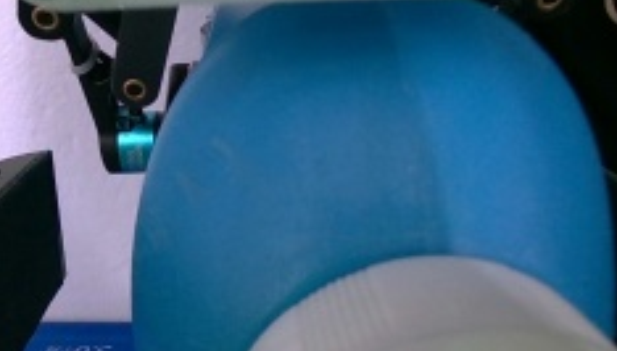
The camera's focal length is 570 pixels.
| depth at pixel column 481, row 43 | 72 millimetres. |
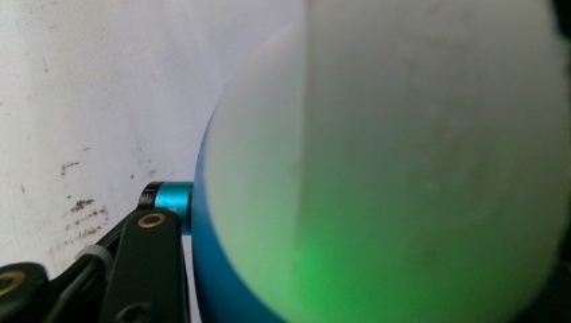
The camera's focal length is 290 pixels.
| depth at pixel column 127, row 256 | 64 millimetres. |
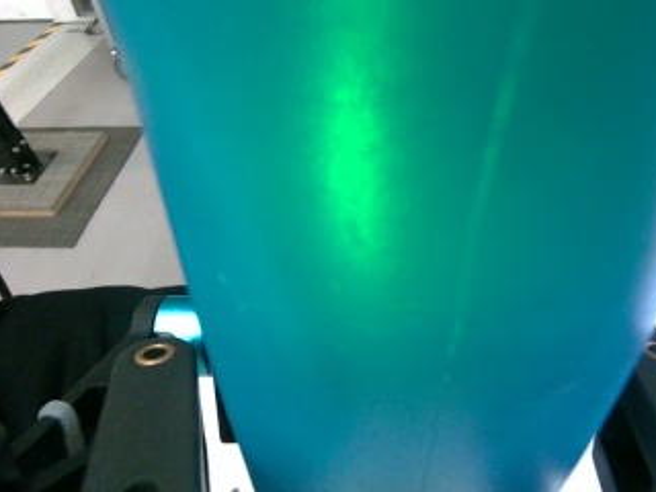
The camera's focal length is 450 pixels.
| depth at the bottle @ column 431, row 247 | 44 millimetres. |
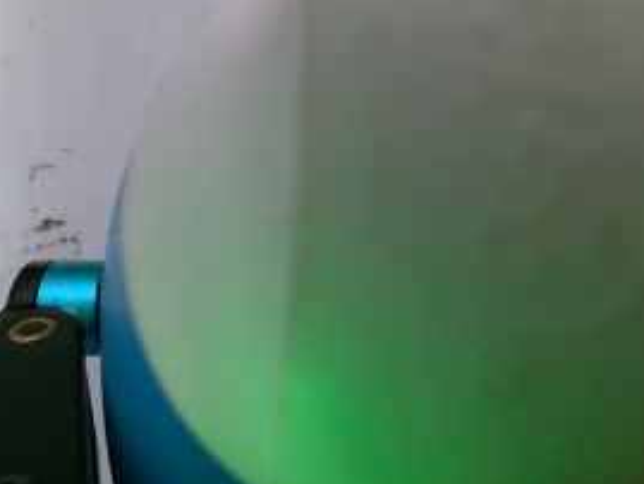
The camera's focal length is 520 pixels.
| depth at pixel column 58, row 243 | 265 millimetres. |
